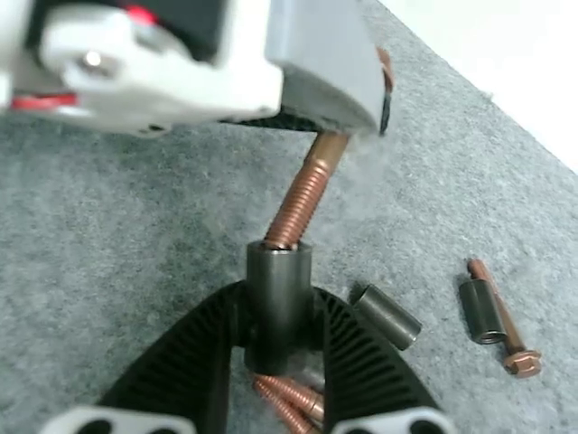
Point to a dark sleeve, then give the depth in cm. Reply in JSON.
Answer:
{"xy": [280, 268], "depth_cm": 11.2}

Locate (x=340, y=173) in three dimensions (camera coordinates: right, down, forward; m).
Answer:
(0.028, -0.030, 0.276)

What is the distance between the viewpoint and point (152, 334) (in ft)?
0.56

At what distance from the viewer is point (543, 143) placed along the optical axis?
408 millimetres

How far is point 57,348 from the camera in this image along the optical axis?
157mm

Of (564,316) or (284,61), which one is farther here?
(564,316)

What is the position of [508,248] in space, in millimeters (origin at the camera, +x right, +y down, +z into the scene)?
(147, 22, 288)

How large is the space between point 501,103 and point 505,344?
0.956ft

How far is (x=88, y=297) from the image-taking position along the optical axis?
0.566ft

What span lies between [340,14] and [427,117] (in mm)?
307

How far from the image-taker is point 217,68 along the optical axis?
6.6 centimetres

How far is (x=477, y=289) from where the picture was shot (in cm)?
23.3

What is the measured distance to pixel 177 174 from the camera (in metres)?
0.23

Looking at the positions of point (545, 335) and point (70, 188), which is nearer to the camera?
point (70, 188)

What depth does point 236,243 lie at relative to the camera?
213mm

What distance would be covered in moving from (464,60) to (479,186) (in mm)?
193

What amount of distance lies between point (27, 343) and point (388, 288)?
0.560ft

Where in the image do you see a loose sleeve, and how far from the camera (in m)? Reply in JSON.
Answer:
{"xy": [387, 316], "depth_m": 0.201}

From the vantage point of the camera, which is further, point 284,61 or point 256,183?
point 256,183
